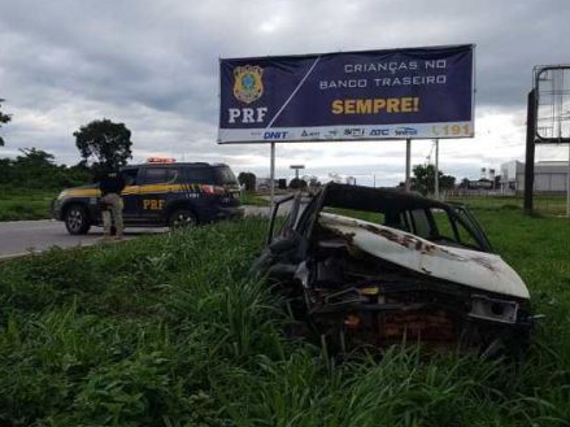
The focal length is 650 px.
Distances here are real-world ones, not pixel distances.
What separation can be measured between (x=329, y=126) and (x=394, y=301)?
11865mm

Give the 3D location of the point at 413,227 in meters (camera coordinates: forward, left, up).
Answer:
(5.98, -1.17, -0.13)

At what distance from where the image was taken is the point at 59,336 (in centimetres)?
394

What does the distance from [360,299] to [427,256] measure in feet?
1.99

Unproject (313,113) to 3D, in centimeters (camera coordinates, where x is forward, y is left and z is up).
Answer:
(1551, -68, 239)

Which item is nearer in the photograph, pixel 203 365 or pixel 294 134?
pixel 203 365

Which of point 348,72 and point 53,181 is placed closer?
point 348,72

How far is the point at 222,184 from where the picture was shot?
1448 centimetres

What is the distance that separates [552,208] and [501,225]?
15.9 m

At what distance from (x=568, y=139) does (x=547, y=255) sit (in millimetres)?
10445

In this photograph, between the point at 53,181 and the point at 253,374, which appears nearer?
the point at 253,374

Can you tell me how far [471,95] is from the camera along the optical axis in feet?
48.5

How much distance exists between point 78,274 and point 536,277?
5.50m

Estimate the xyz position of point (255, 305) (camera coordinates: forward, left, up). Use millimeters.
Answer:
(4353, 202, -620)

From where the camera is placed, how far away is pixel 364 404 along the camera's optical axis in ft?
9.94

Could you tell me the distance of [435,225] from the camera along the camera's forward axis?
589 centimetres

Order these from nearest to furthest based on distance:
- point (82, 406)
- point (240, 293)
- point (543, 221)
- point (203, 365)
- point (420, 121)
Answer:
1. point (82, 406)
2. point (203, 365)
3. point (240, 293)
4. point (420, 121)
5. point (543, 221)

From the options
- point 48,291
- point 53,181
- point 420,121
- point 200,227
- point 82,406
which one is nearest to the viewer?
point 82,406

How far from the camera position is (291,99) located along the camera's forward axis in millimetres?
15518

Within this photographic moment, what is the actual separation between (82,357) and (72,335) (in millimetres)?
332

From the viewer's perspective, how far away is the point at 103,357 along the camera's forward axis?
3642 millimetres

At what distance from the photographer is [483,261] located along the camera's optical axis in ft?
14.9

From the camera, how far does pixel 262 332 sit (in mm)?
4182
